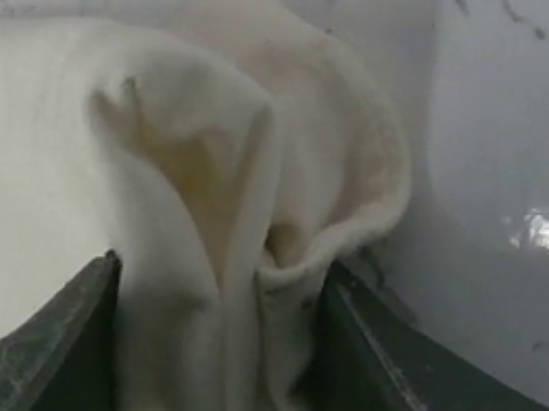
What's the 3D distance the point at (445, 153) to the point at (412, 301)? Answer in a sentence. The distance from the point at (445, 153) to the point at (412, 301) is 2.6 cm.
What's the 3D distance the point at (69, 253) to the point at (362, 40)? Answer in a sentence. The distance from the point at (69, 253) to the point at (362, 40) is 7.7 cm.
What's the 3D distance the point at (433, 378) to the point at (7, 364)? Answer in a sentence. The distance from the point at (433, 378) to the point at (7, 364) is 4.9 cm.
